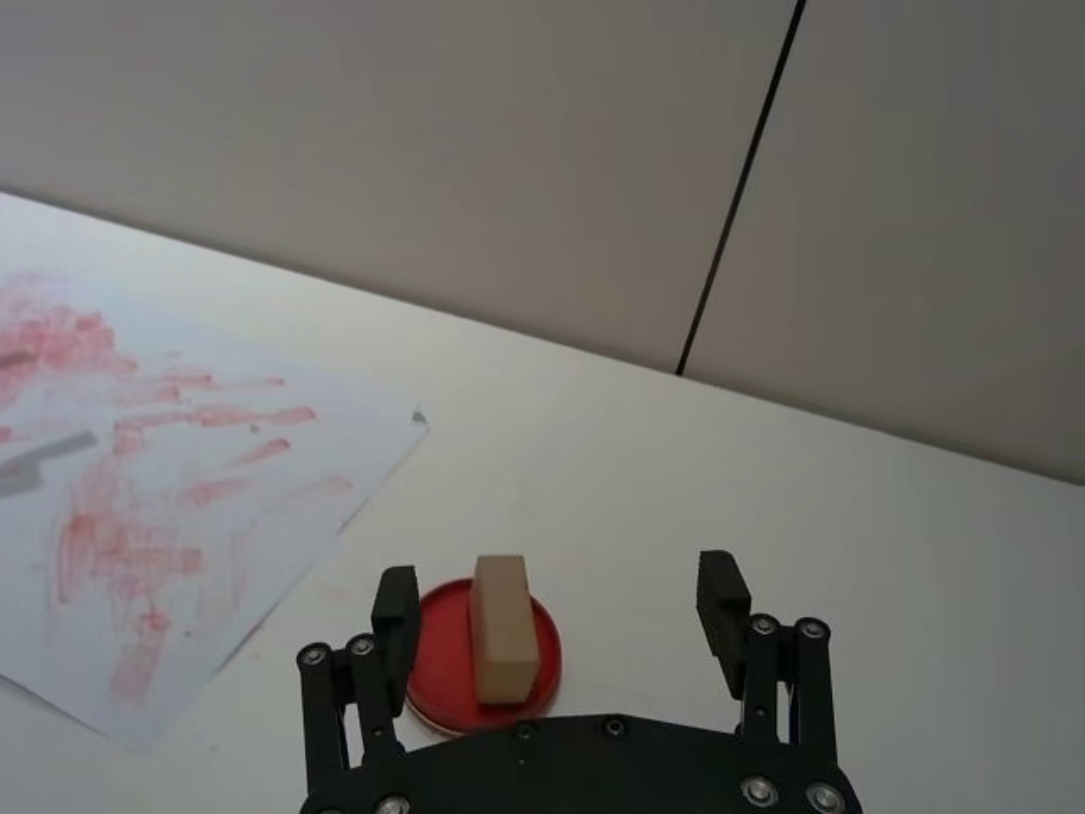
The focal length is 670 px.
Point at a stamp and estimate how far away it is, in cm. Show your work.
Pixel: (506, 630)
Endpoints: (498, 554), (509, 705)
Size in pixels = √((509 - 498)² + (705 - 554)²) = 151 px
True size ≈ 5.5 cm
Distance = focal length × true size / size in pixels = 670 × 5.5 / 151 = 24.4 cm
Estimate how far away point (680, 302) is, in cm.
45.3
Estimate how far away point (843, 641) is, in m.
0.315
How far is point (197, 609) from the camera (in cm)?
26.9
